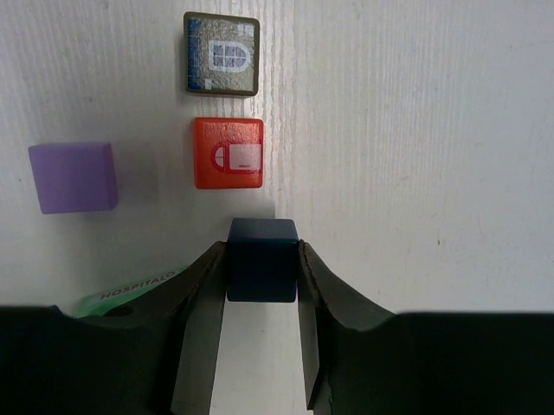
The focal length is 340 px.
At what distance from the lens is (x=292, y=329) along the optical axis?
0.693 feet

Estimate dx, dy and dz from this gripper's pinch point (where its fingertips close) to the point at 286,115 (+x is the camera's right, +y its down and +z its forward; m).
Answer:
(0.011, -0.066, 0.024)

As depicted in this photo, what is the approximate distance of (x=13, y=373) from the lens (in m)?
0.033

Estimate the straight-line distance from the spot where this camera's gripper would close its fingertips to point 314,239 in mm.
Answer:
55

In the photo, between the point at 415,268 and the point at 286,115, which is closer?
the point at 286,115

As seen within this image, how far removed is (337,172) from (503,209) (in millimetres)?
123

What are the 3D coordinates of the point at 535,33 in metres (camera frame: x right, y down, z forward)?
(0.147, -0.102, 0.192)

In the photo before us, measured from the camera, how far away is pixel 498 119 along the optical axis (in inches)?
7.95

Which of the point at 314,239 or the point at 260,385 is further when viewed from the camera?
the point at 260,385

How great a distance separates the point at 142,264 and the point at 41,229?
0.049 m

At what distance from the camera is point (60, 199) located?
0.148 m

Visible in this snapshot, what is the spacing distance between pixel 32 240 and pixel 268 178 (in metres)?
0.120

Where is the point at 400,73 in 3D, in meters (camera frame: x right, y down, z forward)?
(0.066, -0.075, 0.181)

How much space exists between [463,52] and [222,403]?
0.254 metres

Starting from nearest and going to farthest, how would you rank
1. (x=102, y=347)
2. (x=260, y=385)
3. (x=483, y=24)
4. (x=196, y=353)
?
(x=102, y=347), (x=196, y=353), (x=483, y=24), (x=260, y=385)

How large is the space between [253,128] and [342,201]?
7.5 cm

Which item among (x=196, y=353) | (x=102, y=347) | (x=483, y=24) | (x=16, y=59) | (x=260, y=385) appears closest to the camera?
(x=102, y=347)

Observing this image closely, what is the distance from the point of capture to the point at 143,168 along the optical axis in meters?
0.165

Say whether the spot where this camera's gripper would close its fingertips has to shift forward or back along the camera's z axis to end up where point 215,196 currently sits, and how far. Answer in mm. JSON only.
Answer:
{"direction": "forward", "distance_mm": 28}

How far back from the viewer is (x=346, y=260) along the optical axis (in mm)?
206

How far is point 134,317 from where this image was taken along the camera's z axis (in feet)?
0.224

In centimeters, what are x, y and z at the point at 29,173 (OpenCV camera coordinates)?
(-11.4, -1.8, 15.5)

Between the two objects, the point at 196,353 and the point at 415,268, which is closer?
the point at 196,353

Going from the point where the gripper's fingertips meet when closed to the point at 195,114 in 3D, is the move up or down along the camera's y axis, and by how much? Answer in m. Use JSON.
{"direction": "up", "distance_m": 0.064}

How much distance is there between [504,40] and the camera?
18.9cm

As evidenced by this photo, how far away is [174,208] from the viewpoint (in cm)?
17.4

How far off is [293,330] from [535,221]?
182 mm
